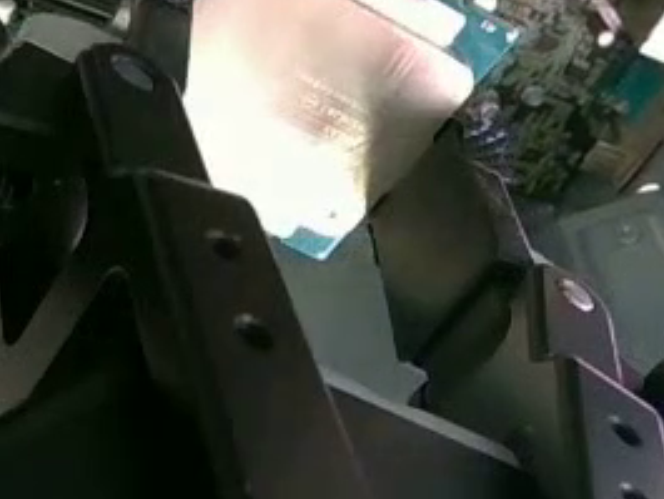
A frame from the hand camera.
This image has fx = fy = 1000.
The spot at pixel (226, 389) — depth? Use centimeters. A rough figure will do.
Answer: Approximately 7 cm.
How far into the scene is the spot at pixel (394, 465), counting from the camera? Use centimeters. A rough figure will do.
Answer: Approximately 9 cm.
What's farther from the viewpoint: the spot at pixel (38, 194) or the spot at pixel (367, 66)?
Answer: The spot at pixel (367, 66).
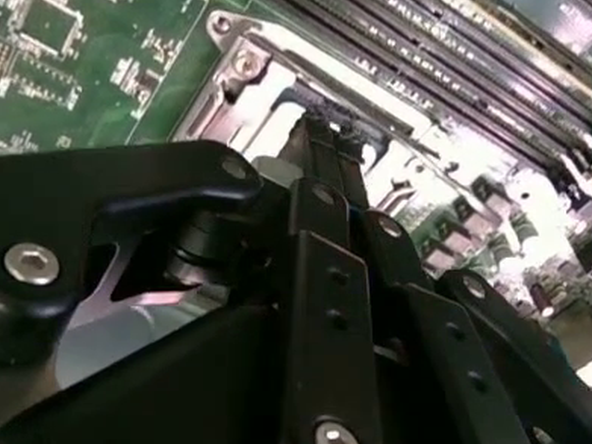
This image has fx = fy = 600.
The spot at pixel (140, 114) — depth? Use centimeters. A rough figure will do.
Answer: Approximately 20 cm.
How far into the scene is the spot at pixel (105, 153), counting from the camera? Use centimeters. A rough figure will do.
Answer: Approximately 10 cm.
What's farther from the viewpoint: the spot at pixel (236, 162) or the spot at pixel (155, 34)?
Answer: The spot at pixel (155, 34).
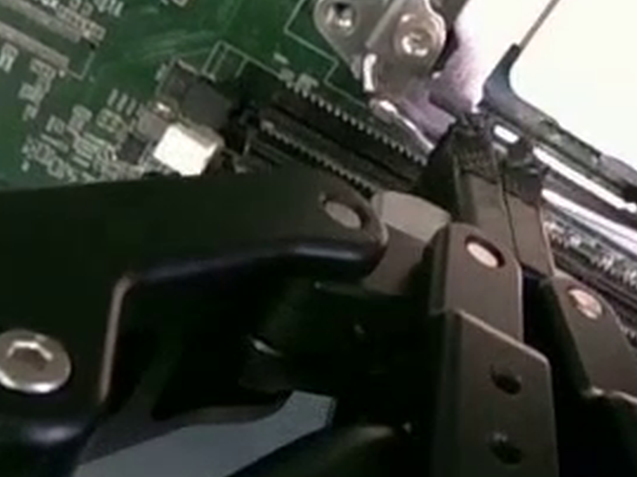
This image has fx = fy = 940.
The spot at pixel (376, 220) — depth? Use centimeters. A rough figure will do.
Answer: Approximately 12 cm.
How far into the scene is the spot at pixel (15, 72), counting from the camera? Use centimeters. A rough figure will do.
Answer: Approximately 17 cm.
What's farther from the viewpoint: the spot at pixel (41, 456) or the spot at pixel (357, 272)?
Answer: The spot at pixel (357, 272).
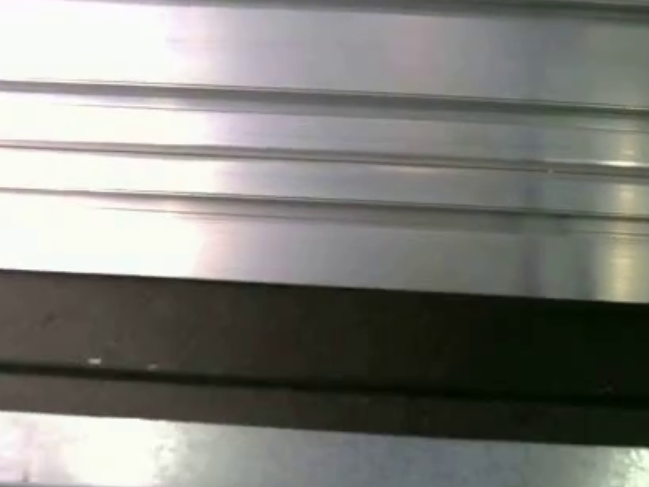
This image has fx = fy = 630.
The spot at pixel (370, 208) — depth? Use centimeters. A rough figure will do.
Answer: Approximately 24 cm.
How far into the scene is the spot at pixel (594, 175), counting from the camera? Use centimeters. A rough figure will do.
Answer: Approximately 23 cm.
